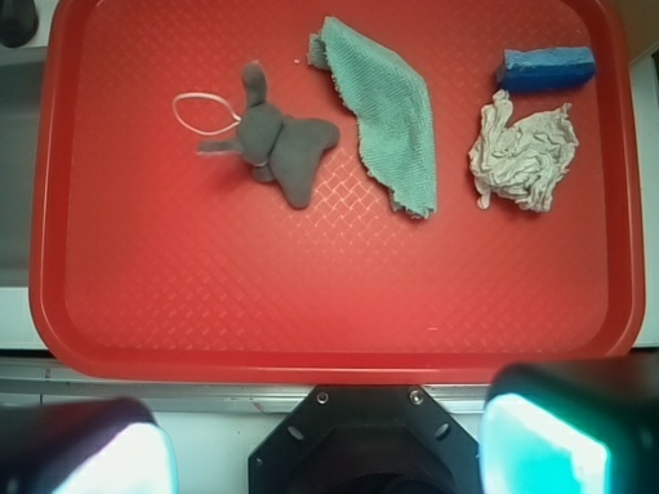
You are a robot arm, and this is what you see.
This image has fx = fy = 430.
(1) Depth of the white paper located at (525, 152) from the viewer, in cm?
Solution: 28.8 cm
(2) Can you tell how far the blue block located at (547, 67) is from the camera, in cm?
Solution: 28.4 cm
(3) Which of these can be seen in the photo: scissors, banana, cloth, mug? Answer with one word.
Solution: Cloth
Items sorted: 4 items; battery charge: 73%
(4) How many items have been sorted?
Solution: 4 items have been sorted.
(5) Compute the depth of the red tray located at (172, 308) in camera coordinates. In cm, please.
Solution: 29.3 cm
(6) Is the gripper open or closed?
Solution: The gripper is open.
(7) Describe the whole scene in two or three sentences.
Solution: A red tray with a raised rim holds a grey soft toy with a loop of string, a teal cloth, a crumpled piece of whitish paper and a blue block. The objects sit towards the far side of the tray, leaving the near part mostly empty. Two gripper fingers and a black mount show at the bottom of the view.
